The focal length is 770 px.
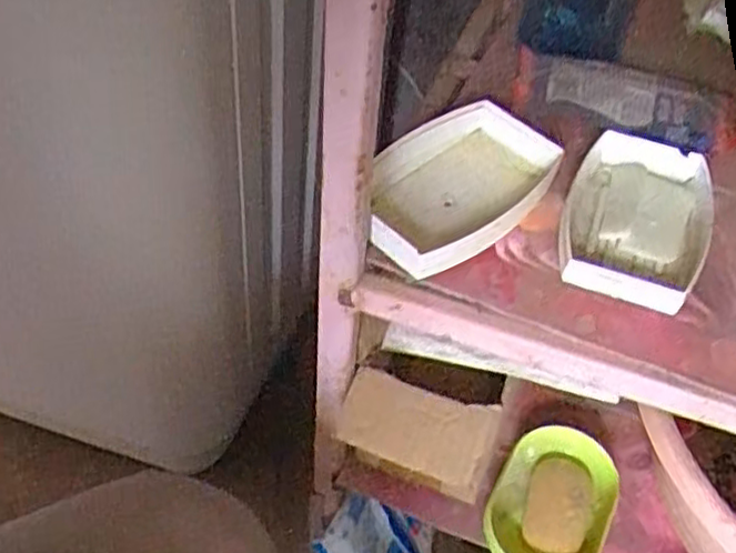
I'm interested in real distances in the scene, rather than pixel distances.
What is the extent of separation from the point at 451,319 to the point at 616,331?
78 mm

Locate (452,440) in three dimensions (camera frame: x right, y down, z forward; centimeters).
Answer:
(4.7, 9.2, 42.9)

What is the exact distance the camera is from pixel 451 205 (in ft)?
1.37

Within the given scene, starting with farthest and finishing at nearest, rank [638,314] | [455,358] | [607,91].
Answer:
[607,91] → [455,358] → [638,314]

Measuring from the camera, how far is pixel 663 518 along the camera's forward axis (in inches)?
20.90

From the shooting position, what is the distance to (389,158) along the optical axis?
1.349ft

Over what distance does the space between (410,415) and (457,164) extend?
0.14 m

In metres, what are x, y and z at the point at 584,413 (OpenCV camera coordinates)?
(0.160, 0.101, 0.570)

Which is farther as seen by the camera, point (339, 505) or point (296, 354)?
point (296, 354)

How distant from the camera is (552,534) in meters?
0.50

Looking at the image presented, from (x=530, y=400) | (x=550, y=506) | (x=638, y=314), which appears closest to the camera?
(x=638, y=314)

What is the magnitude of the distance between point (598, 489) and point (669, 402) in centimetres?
18.6

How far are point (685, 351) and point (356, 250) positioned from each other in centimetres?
16.1

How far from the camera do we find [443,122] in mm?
429

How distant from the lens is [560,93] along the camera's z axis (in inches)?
17.79

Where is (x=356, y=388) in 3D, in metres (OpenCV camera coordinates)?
(-0.006, 0.065, 0.444)

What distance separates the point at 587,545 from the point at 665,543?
0.212 ft

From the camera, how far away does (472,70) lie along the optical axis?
516 millimetres

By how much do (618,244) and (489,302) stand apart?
77 mm

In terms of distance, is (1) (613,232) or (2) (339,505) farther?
(2) (339,505)

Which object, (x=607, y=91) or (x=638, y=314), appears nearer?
(x=638, y=314)

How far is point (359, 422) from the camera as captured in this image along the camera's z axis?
433 mm

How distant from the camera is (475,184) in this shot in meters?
0.43
